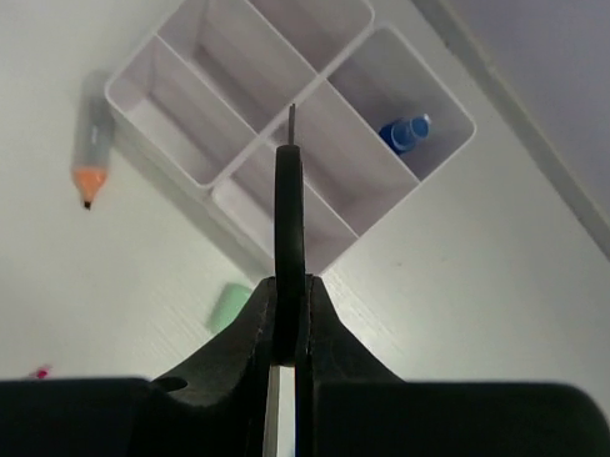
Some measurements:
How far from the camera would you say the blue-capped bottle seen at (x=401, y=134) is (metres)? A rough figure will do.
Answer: 0.32 m
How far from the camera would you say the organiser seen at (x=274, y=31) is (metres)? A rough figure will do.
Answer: 0.31 m
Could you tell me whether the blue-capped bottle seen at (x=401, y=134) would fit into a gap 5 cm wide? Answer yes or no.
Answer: yes
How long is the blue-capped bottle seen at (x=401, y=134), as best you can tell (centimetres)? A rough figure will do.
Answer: 3 cm
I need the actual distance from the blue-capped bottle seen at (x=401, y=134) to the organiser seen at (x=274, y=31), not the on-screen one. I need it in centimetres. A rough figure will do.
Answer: 10 cm
